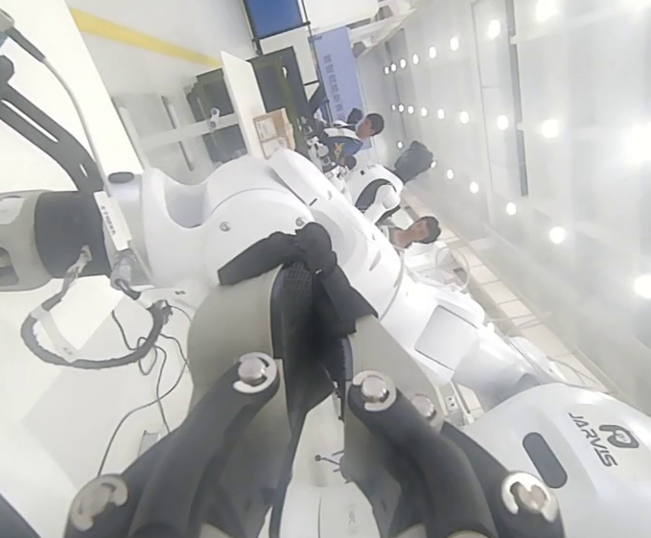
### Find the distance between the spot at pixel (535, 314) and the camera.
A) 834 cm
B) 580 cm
B) 580 cm

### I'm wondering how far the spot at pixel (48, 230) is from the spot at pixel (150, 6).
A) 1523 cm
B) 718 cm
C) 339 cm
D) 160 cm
C) 339 cm

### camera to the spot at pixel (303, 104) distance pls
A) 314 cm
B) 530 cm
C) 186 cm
A) 314 cm

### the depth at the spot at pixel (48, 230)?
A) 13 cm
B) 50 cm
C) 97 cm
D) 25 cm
D) 25 cm

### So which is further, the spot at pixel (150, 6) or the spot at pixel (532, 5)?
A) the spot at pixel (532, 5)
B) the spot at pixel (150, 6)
A) the spot at pixel (532, 5)

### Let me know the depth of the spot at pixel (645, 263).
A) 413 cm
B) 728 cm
A) 413 cm

